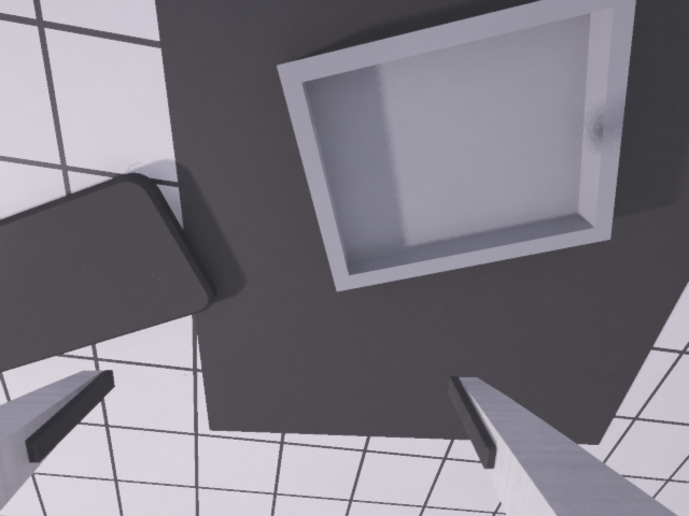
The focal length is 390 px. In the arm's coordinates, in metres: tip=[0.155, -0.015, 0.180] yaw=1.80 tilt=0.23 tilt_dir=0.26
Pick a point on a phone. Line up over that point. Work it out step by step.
Phone: at (95, 270)
Spot straight below the gripper: (305, 253)
Offset right in the image ~ -0.093 m
Offset up in the image ~ -0.007 m
Image right, in the arm's axes = (cos(yaw), sin(yaw)) = (cos(1.80), sin(1.80)) = (-0.227, 0.974)
Image up, in the arm's axes = (-sin(yaw), cos(yaw)) = (-0.974, -0.227)
Move = offset right * image right + offset up * image up = -0.093 * (-0.227, 0.974) + (-0.007) * (-0.974, -0.227) = (0.028, -0.089) m
Target = tip + move = (0.155, -0.015) + (0.028, -0.089) = (0.183, -0.104) m
Length of the move = sqrt(0.028**2 + (-0.089)**2) = 0.093 m
Already lined up (within 0.02 m)? 0.093 >= 0.02, so no
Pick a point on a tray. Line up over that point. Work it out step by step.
Tray: at (465, 139)
Spot straight below the gripper: (305, 253)
Offset right in the image ~ 0.065 m
Offset up in the image ~ 0.054 m
Image right, in the arm's axes = (cos(yaw), sin(yaw)) = (cos(1.80), sin(1.80)) = (-0.227, 0.974)
Image up, in the arm's axes = (-sin(yaw), cos(yaw)) = (-0.974, -0.227)
Move = offset right * image right + offset up * image up = 0.065 * (-0.227, 0.974) + 0.054 * (-0.974, -0.227) = (-0.067, 0.051) m
Target = tip + move = (0.155, -0.015) + (-0.067, 0.051) = (0.088, 0.036) m
Length of the move = sqrt((-0.067)**2 + 0.051**2) = 0.084 m
Already lined up (within 0.02 m)? 0.084 >= 0.02, so no
